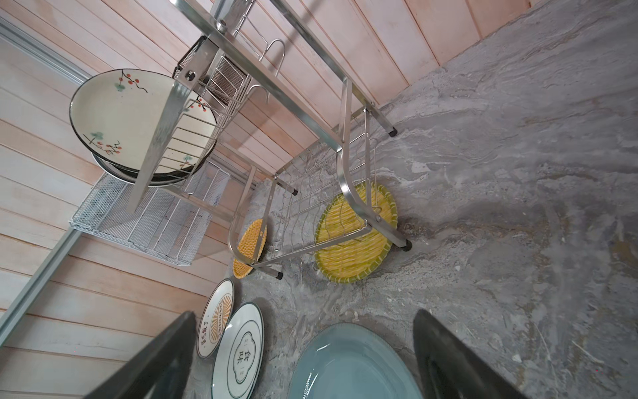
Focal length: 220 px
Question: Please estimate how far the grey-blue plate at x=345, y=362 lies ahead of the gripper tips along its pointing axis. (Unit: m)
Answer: 0.114

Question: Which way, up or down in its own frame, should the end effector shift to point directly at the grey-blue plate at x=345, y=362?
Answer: down

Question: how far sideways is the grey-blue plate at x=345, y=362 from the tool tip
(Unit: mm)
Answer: right by 60

